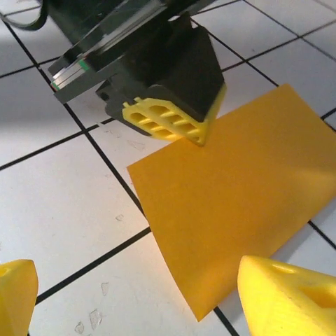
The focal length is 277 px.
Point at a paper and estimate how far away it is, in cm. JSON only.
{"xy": [249, 204], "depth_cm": 19.4}
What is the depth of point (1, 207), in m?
0.193
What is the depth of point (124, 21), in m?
0.115
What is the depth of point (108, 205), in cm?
20.0
